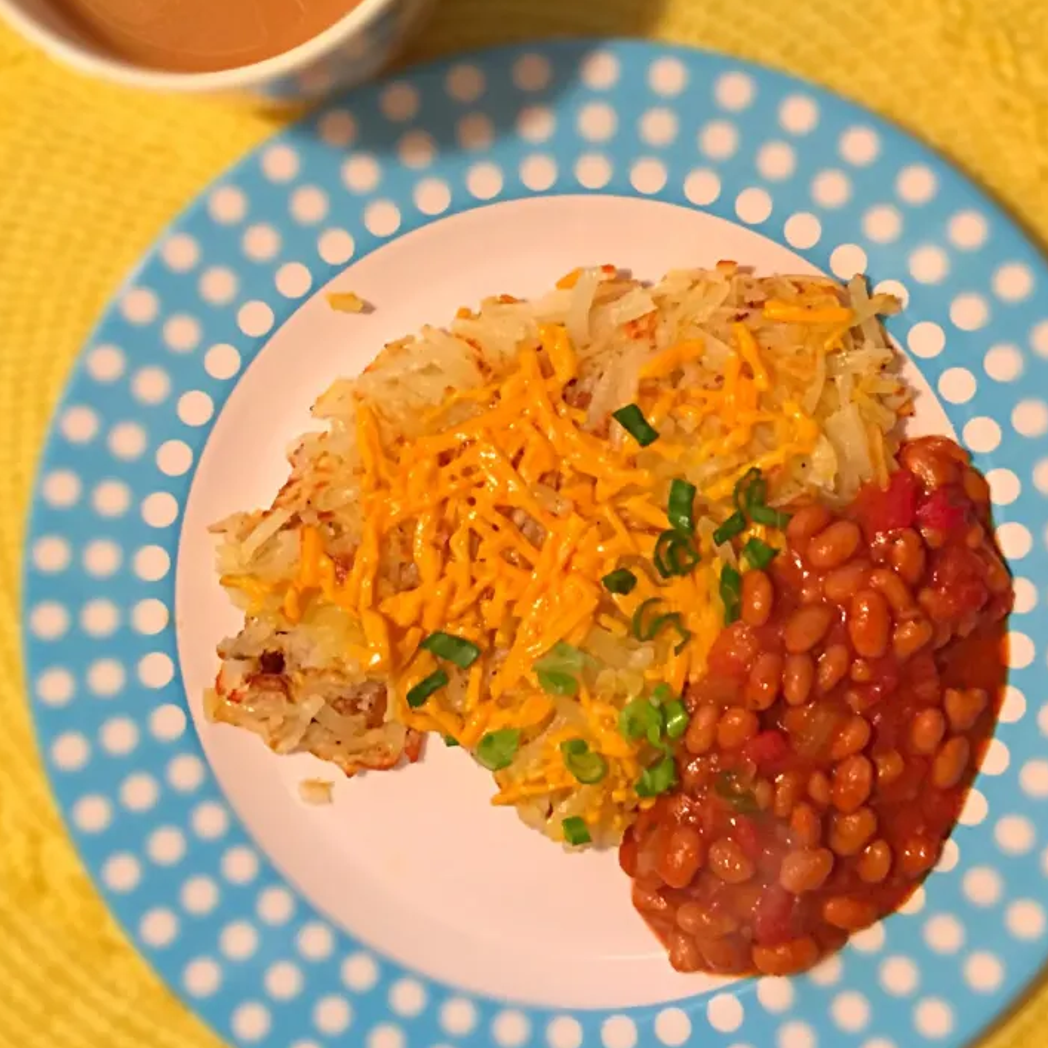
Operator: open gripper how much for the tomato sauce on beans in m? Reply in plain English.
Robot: 0.055 m, roughly.
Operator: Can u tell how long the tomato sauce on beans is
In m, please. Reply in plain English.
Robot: Around 0.110 m, longest side.
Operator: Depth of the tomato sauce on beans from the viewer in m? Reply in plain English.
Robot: Its depth is about 0.379 m.
